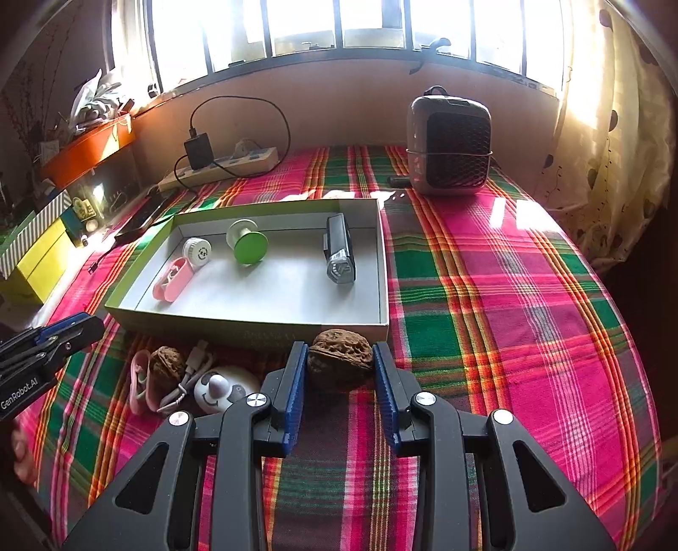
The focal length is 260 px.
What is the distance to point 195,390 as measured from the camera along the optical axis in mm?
136

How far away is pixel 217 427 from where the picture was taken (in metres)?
0.067

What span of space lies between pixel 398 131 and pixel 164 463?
0.585 metres

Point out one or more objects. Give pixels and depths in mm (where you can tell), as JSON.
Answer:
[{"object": "white cable", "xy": [188, 377]}, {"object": "curtain", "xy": [614, 140]}, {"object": "walnut", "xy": [340, 352], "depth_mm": 109}, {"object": "small heater", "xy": [448, 146], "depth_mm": 257}]

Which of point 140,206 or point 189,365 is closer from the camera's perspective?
point 189,365

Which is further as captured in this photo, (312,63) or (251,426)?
(312,63)

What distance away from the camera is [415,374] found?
154 millimetres

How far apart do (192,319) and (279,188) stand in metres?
0.264

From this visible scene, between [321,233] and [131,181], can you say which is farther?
[131,181]

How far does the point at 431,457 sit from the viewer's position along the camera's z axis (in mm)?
54

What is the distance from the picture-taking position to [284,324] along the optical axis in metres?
0.146

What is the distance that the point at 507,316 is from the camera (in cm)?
17.6

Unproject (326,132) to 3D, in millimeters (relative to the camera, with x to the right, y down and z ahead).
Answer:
(-23, -315, 479)

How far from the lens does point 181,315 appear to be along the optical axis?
15.3 cm

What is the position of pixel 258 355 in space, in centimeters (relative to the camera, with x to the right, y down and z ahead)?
(-5.5, 5.0, 17.1)

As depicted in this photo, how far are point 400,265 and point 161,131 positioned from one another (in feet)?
2.069

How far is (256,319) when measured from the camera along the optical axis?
194mm
